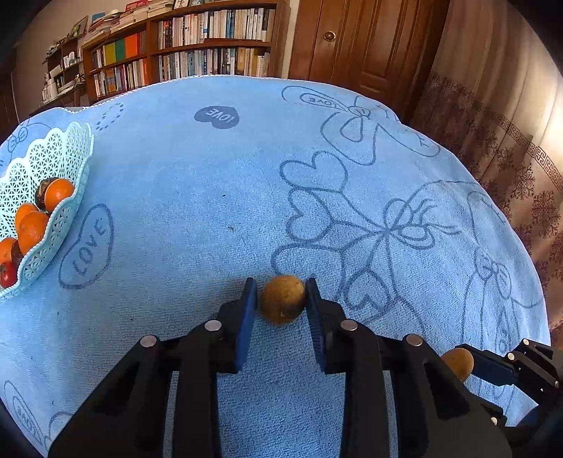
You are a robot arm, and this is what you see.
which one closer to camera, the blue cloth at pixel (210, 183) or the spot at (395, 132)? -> blue cloth at pixel (210, 183)
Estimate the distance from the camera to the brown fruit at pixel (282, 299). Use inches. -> 4.3
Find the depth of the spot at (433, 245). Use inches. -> 6.7
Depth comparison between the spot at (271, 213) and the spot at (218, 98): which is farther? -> spot at (218, 98)
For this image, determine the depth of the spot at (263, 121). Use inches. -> 10.4
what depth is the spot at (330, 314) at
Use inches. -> 3.4
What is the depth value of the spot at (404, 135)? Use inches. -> 12.0
